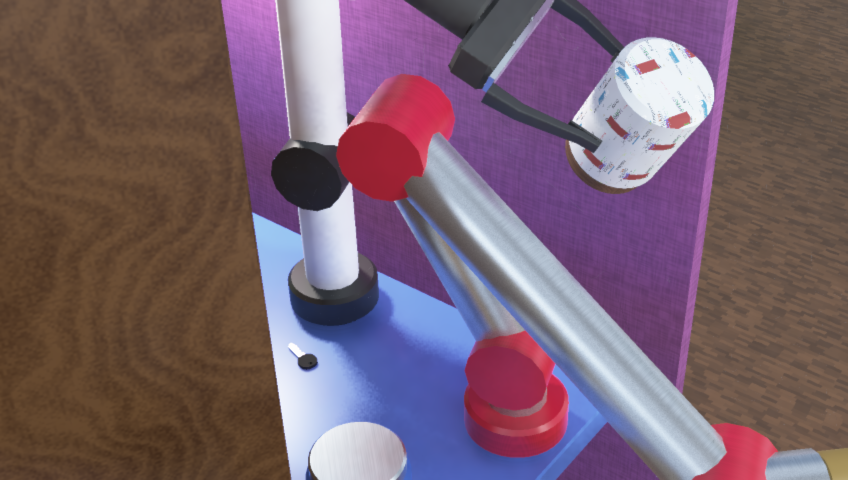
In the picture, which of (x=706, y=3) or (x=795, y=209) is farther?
(x=795, y=209)

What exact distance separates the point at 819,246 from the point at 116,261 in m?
2.13

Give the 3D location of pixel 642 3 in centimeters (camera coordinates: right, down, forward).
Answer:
(19.1, -20.7, 100.1)

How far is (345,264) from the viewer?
116.9 centimetres

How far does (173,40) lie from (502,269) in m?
0.35

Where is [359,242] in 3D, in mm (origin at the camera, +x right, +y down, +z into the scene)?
(-81, 3, 1433)

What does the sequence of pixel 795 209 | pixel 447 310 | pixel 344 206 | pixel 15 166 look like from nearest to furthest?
pixel 15 166
pixel 344 206
pixel 447 310
pixel 795 209

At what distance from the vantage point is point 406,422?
1073 millimetres

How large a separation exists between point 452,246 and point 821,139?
2224 mm

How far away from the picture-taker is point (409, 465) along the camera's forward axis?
2.972 ft

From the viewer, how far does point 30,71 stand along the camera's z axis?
0.59 m

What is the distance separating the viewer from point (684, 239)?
1102mm

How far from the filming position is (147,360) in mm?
720

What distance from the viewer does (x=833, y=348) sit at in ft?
7.40

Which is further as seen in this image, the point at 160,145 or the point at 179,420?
the point at 179,420

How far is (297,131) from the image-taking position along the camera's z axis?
1075 millimetres

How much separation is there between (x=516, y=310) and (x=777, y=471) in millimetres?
222
